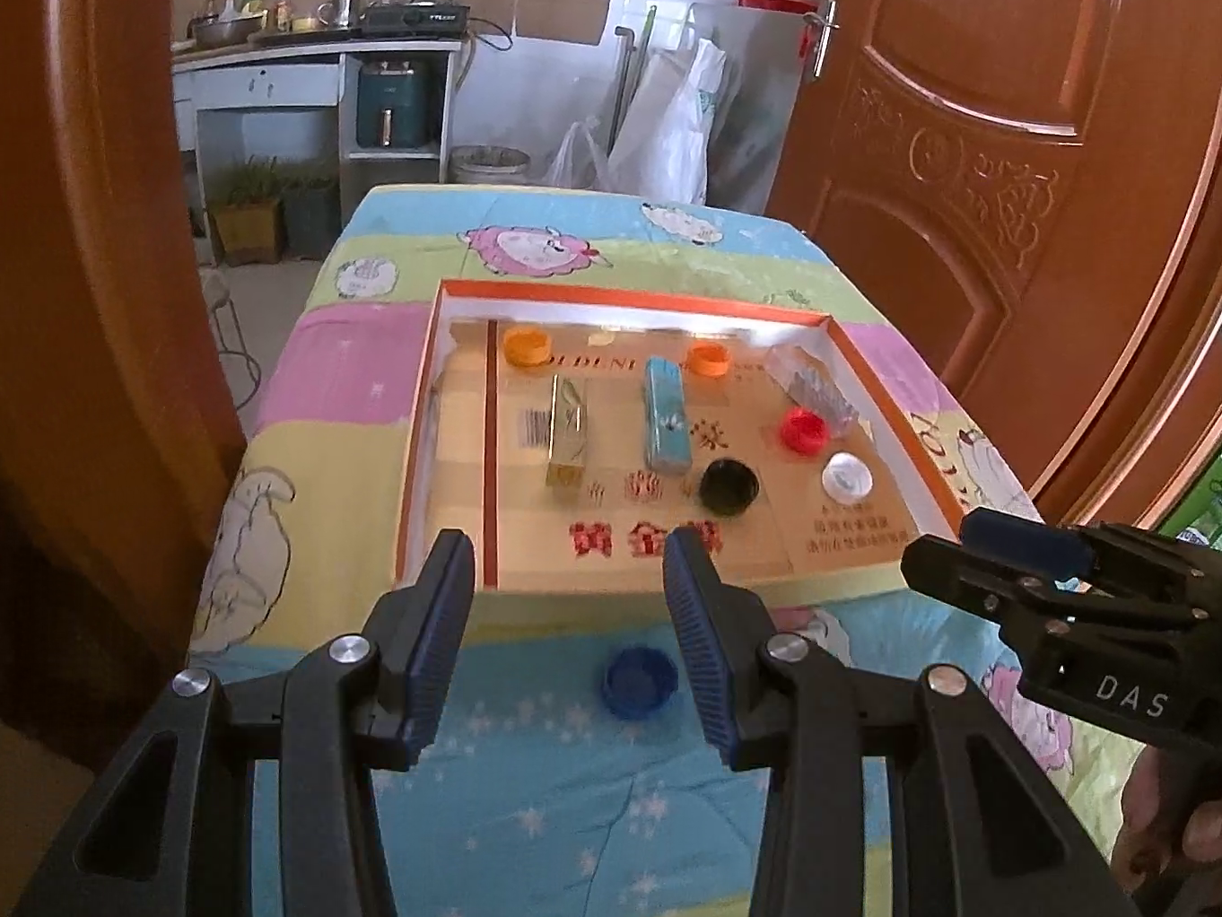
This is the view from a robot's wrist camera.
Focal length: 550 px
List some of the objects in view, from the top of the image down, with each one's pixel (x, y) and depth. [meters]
- black gas stove: [397, 19], 1.212 m
- metal bowl: [213, 33], 1.146 m
- white plastic bag: [659, 152], 1.388 m
- white plastic bag: [579, 162], 1.289 m
- orange bottle cap: [523, 346], 0.344 m
- orange bottle cap: [712, 360], 0.380 m
- clear plastic packaging: [786, 364], 0.368 m
- red bottle cap: [802, 431], 0.332 m
- light blue small box: [668, 449], 0.285 m
- gold small box: [565, 467], 0.263 m
- white bottle cap: [846, 479], 0.289 m
- black bottle cap: [727, 487], 0.274 m
- blue bottle cap: [638, 681], 0.198 m

